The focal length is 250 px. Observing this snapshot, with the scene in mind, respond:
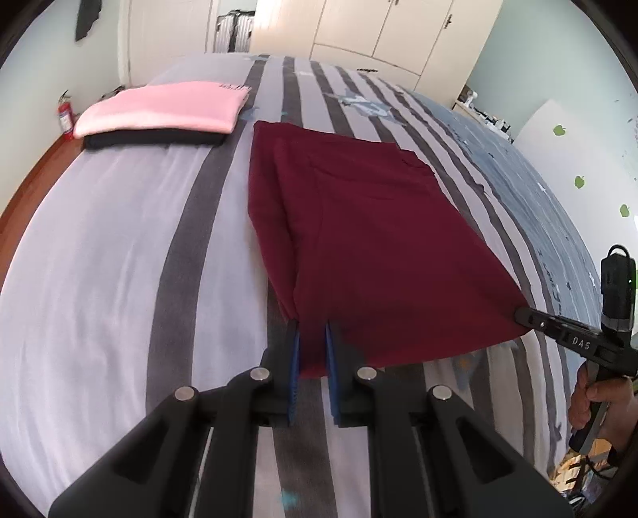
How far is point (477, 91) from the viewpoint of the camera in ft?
4.04

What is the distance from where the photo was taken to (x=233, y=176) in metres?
0.27

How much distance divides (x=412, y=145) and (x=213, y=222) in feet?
1.40

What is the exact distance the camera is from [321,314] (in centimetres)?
15.8

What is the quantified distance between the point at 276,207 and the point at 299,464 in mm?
216

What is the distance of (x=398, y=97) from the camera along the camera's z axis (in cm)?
68.5

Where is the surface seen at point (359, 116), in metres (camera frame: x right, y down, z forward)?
(0.092, -0.319, 0.461)

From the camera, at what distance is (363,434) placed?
0.16m

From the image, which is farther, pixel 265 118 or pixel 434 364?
pixel 265 118

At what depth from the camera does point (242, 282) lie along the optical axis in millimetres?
204

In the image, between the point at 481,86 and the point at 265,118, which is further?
the point at 481,86

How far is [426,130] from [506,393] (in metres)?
0.62

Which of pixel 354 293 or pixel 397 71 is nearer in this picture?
pixel 354 293

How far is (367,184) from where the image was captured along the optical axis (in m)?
0.26

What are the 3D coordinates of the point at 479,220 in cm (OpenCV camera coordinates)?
(29.2, -7.4, 36.2)

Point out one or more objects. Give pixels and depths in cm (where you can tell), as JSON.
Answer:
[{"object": "red fire extinguisher", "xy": [66, 119]}, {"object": "striped bed cover", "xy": [119, 259], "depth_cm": 18.1}]

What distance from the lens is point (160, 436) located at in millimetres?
43

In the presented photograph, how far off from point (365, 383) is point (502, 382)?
266 millimetres
